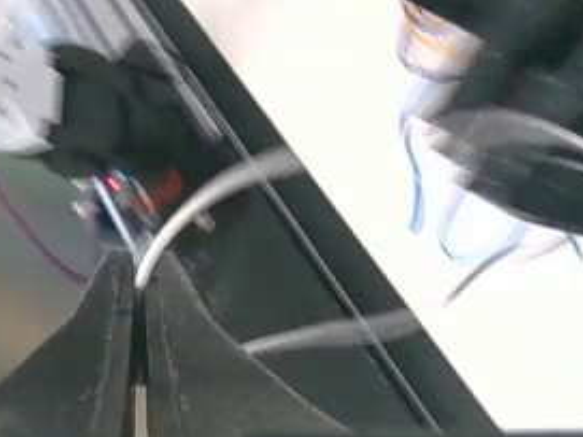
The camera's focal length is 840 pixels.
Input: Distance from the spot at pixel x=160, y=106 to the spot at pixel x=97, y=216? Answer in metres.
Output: 0.135 metres
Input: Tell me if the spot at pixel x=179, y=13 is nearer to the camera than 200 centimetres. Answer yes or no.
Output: Yes
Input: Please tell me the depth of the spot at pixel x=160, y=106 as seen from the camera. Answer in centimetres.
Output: 62.6 centimetres
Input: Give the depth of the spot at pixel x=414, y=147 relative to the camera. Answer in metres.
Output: 0.538 metres
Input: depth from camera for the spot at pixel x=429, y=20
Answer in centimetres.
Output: 54.0 centimetres
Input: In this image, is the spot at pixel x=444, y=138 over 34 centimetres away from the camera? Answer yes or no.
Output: No
